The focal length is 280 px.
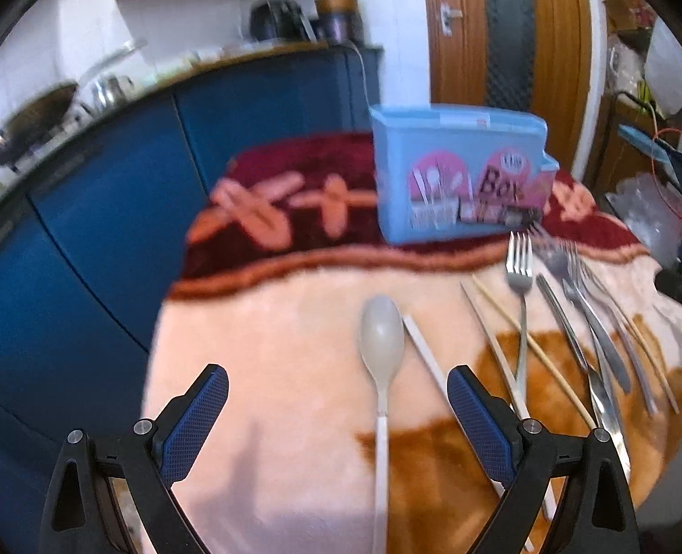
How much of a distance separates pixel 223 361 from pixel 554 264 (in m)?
0.28

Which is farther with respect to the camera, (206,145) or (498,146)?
(206,145)

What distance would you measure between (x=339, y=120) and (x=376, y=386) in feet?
3.93

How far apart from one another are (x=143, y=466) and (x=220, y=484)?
103 millimetres

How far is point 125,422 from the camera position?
1.700 feet

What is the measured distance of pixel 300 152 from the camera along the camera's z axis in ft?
1.35

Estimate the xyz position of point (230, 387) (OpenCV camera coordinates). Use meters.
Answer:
(-0.071, 0.070, 0.160)

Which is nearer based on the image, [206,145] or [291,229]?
[291,229]

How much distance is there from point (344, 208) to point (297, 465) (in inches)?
9.30

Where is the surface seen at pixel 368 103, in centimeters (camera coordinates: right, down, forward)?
(14.6, -91.6, 126.5)

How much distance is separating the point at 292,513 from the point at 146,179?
638 millimetres

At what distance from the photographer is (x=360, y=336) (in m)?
0.17

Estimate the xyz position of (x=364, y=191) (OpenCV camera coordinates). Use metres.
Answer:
(0.026, -0.096, 0.304)

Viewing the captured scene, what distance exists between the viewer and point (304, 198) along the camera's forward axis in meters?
0.31

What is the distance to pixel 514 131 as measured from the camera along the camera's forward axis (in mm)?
169

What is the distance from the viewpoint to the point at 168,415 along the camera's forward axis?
0.07 m

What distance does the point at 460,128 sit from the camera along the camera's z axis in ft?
0.56

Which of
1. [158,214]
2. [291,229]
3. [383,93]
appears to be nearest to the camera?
[291,229]

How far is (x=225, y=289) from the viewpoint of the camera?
220 mm

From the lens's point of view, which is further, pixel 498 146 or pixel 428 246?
pixel 428 246

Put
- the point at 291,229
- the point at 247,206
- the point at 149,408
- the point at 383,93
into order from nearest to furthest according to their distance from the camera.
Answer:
the point at 149,408 < the point at 291,229 < the point at 247,206 < the point at 383,93

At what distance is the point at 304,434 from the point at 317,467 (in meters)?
0.02

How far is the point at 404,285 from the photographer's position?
0.20 metres
